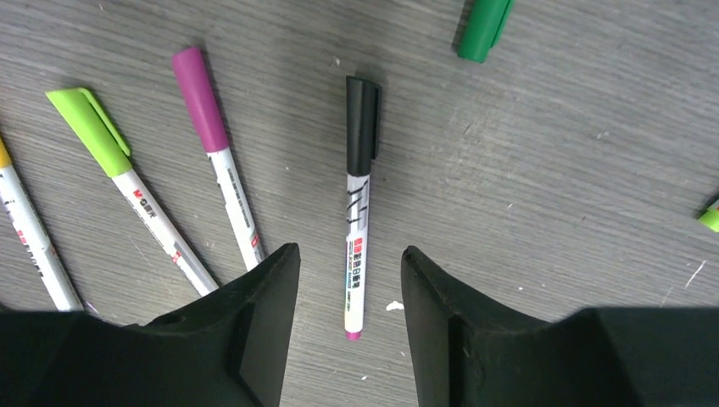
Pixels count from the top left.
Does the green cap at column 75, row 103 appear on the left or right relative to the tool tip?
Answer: Left.
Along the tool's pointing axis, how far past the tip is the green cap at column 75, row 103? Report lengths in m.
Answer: 0.051 metres.
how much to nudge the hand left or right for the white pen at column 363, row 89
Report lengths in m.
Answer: Right by 0.006 metres.
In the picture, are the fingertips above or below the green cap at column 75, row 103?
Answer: Below.
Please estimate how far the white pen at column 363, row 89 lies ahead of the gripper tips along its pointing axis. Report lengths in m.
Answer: 0.046 metres.
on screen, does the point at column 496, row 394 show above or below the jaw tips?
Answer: Below.
